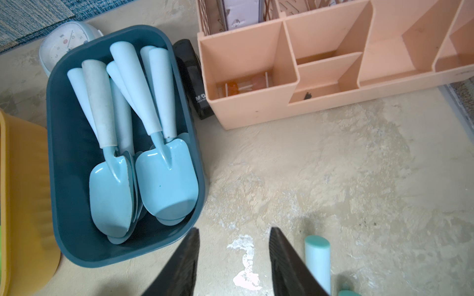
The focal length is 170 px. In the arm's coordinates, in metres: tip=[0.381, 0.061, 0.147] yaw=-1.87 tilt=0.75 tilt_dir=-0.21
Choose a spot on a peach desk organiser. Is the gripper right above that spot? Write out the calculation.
Peach desk organiser: pixel (358, 50)
Where the gripper would land: (243, 218)
Offset right in the picture ≈ 0.125 m
Offset up in the picture ≈ 0.164 m
Picture right, in the arm's axes = (cos(yaw), sin(yaw)) = (cos(-1.87), sin(-1.87)) = (-0.295, -0.956)
Picture up, in the arm's axes = (-sin(yaw), cos(yaw)) = (0.956, -0.295)
Move = offset right × picture right + offset up × picture up = 0.125 × (-0.295, -0.956) + 0.164 × (0.956, -0.295) = (0.120, -0.168) m
Target = tip + move = (0.381, 0.061) + (0.120, -0.168) = (0.501, -0.107) m
Length of the move = √(0.120² + (-0.168)²) = 0.206 m
Lined up (within 0.02 m)? 0.206 ≥ 0.02, so no
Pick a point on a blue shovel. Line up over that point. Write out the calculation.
Blue shovel: pixel (167, 178)
Where the gripper would land: (243, 218)
Offset right in the picture ≈ -0.095 m
Offset up in the picture ≈ 0.045 m
Picture right, in the arm's axes = (cos(yaw), sin(yaw)) = (cos(-1.87), sin(-1.87)) = (-0.295, -0.956)
Picture up, in the arm's axes = (-sin(yaw), cos(yaw)) = (0.956, -0.295)
Move = offset right × picture right + offset up × picture up = -0.095 × (-0.295, -0.956) + 0.045 × (0.956, -0.295) = (0.071, 0.078) m
Target = tip + move = (0.381, 0.061) + (0.071, 0.078) = (0.452, 0.139) m
Length of the move = √(0.071² + 0.078²) = 0.105 m
Lined up to begin with (within 0.02 m)? 0.105 ≥ 0.02, so no
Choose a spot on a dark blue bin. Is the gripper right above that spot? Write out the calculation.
Dark blue bin: pixel (86, 247)
Where the gripper would land: (243, 218)
Offset right in the picture ≈ -0.168 m
Offset up in the picture ≈ -0.027 m
Picture right, in the arm's axes = (cos(yaw), sin(yaw)) = (cos(-1.87), sin(-1.87)) = (-0.295, -0.956)
Picture up, in the arm's axes = (-sin(yaw), cos(yaw)) = (0.956, -0.295)
Move = offset right × picture right + offset up × picture up = -0.168 × (-0.295, -0.956) + (-0.027) × (0.956, -0.295) = (0.024, 0.169) m
Target = tip + move = (0.381, 0.061) + (0.024, 0.169) = (0.405, 0.230) m
Length of the move = √(0.024² + 0.169²) = 0.171 m
Lined up (within 0.02 m)? 0.171 ≥ 0.02, so no
